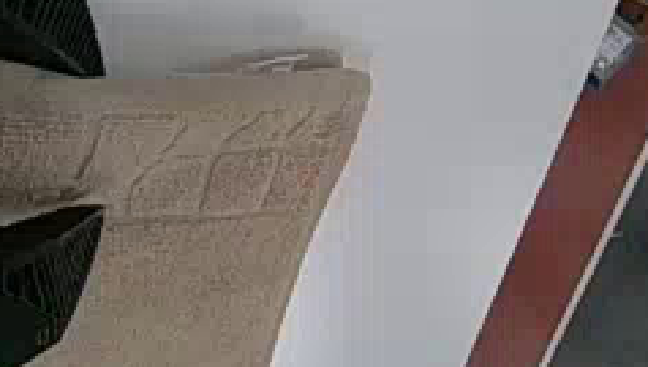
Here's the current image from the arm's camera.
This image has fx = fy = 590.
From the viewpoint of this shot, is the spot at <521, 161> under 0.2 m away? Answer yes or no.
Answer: No
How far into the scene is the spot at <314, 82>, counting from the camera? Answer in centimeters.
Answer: Approximately 23.4 cm.
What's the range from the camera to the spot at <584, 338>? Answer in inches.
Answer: Its depth is about 131.2 in.
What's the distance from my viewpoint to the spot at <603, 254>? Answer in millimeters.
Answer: Maybe 2968 mm.
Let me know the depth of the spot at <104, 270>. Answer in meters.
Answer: I'd say 0.219 m.
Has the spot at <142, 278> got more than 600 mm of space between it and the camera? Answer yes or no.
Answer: No
